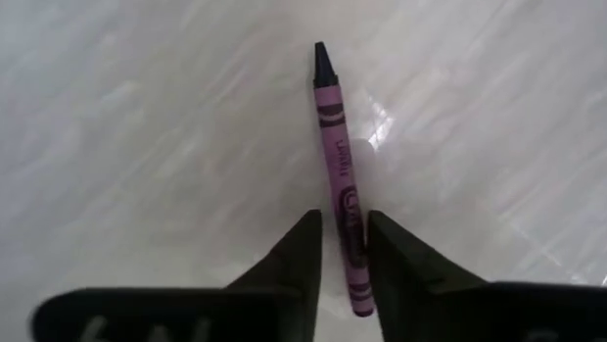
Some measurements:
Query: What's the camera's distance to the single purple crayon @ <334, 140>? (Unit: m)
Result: 0.090 meters or so.
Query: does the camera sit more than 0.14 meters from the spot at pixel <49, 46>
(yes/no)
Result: No.
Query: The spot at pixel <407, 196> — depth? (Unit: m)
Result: Maybe 0.100 meters.
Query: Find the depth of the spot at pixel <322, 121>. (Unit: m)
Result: About 0.089 meters.
